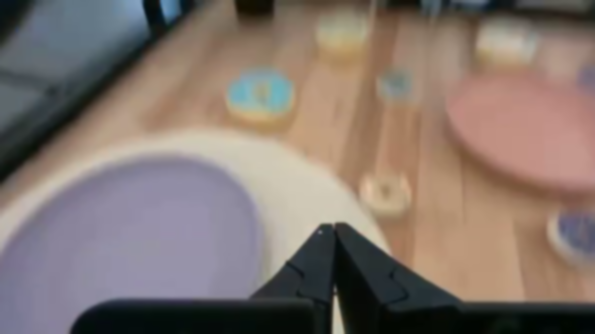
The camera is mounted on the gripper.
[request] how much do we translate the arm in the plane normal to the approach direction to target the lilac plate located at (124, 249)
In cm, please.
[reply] It needs 15.9 centimetres to the left and 8.5 centimetres down.
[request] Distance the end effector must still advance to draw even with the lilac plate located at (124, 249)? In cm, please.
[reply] Roughly 13.1 centimetres ahead of the tips.
